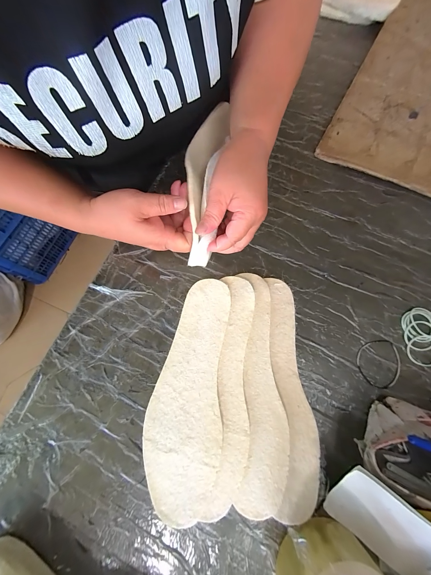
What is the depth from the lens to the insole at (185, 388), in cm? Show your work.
Edge pixels: (195, 283), (179, 528)
Actual span across the view ≈ 30.9 cm
Span in the image = √((195 − 179)² + (528 − 283)²) = 246 px
Focal length ≈ 220 px
Distance = focal length × actual span / span in the image = 220 × 30.9 / 246 = 27.6 cm
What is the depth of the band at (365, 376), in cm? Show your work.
Edge pixels: (378, 339), (379, 389)
Actual span across the view ≈ 6.6 cm
Span in the image = √((379 − 378)² + (389 − 339)²) = 50 px
Distance = focal length × actual span / span in the image = 220 × 6.6 / 50 = 29.0 cm
